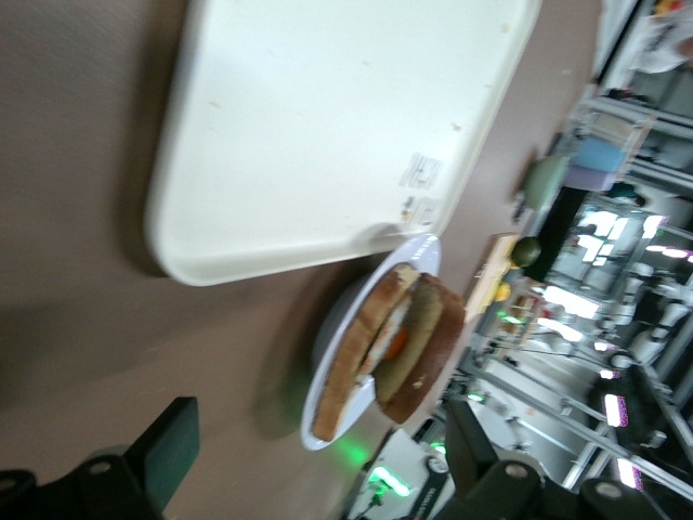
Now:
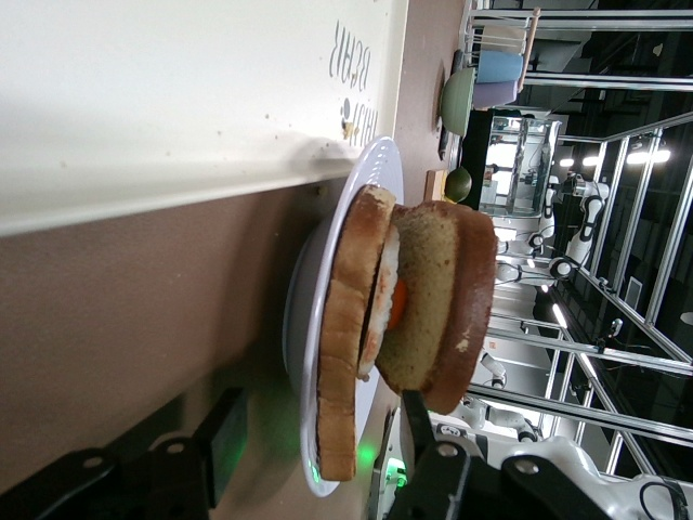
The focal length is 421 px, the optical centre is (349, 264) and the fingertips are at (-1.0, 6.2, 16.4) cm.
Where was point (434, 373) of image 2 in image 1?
[397, 395]
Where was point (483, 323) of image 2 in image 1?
[433, 377]
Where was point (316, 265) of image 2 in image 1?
[349, 306]
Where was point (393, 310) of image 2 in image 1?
[391, 348]
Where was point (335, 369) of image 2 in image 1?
[340, 371]
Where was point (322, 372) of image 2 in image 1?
[332, 370]
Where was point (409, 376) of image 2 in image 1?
[385, 393]
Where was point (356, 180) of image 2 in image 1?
[393, 259]
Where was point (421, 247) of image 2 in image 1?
[424, 314]
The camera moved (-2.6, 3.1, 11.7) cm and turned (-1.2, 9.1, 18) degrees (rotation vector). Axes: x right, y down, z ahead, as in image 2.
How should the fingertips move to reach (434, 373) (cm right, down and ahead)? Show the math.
Same point in image 1: (397, 395)
Lens distortion: small
With the camera's turn undone = (397, 395) rotated by (1.2, -9.1, -18) degrees = (367, 373)
Shift in x = 367 - 434 = -67 px
Pixels from centre = 367 - 349 = 18 px
Depth = (focal length * move right - pixels from centre * move ahead) / shift = (421 * (-2.6) - 18 * 11.7) / (-67) = (-1094.6 - 210.6) / (-67) = -1305.2 / (-67) = 19.5 cm
Right of the camera = (x - centre x) * depth / focal length = (434 - 349) * 19.5 / 421 = 3.9 cm
Down from the camera = (y - centre y) * depth / focal length = (373 - 264) * 19.5 / 421 = 5.0 cm
From the fingertips = (right, down, depth) - fingertips = (3.9, 5.0, 19.5) - (-1.0, 6.2, 16.4) = (4.9, -1.2, 3.1) cm
Would closing now pinch that exact spot? no
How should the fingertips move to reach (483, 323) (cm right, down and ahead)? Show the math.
Same point in image 1: (433, 377)
Lens distortion: small
With the camera's turn undone = (433, 377) rotated by (1.2, -9.1, -18) degrees = (394, 345)
Shift in x = 394 - 483 = -89 px
Pixels from centre = 394 - 349 = 45 px
Depth = (focal length * move right - pixels from centre * move ahead) / shift = (421 * (-2.6) - 45 * 11.7) / (-89) = (-1094.6 - 526.5) / (-89) = -1621.1 / (-89) = 18.2 cm
Right of the camera = (x - centre x) * depth / focal length = (483 - 349) * 18.2 / 421 = 5.8 cm
Down from the camera = (y - centre y) * depth / focal length = (323 - 264) * 18.2 / 421 = 2.6 cm
From the fingertips = (right, down, depth) - fingertips = (5.8, 2.6, 18.2) - (-1.0, 6.2, 16.4) = (6.8, -3.6, 1.8) cm
Would closing now pinch that exact spot? no
